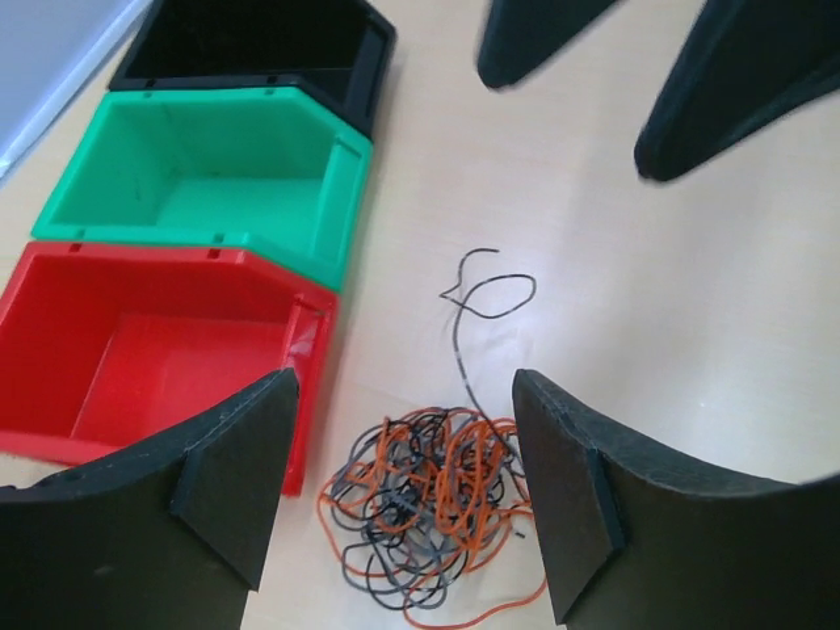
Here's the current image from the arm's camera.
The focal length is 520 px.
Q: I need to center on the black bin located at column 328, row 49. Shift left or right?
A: Left
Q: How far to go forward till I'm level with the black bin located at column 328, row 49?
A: Roughly 0.363 meters
